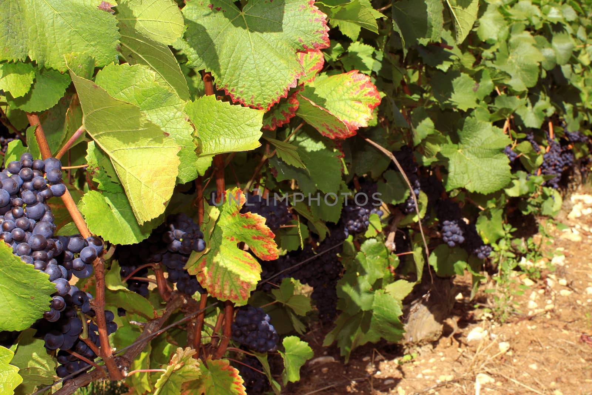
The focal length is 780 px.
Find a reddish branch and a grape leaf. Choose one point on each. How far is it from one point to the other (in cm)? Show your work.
Reddish branch: at (95, 264), depth ≈ 79.1 cm
Grape leaf: at (138, 151), depth ≈ 73.6 cm
Difference in the image plane ≈ 12.4 cm
Depth difference = 79.1 − 73.6 = 5.5 cm
Distance = √(difference in the image plane² + depth difference²) = √(12.4² + 5.5²) = 13.6 cm
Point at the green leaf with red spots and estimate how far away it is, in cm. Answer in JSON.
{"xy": [226, 254], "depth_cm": 92.7}
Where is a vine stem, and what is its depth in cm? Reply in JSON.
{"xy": [219, 196], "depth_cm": 96.3}
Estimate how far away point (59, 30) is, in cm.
74.9
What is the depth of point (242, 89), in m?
0.87
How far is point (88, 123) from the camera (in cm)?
74.6
